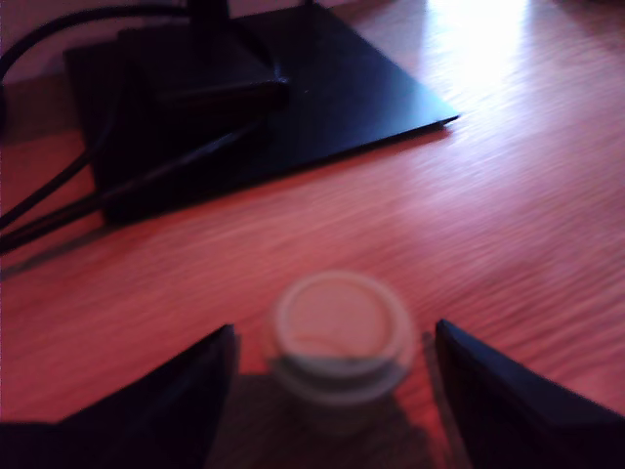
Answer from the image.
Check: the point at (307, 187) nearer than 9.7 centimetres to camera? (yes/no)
No
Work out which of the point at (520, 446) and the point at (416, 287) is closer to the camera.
The point at (520, 446)
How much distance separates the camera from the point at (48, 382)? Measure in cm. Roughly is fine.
14 centimetres
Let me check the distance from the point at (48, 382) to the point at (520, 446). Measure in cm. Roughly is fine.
13 centimetres
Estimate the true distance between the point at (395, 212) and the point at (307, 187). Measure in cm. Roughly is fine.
4 centimetres
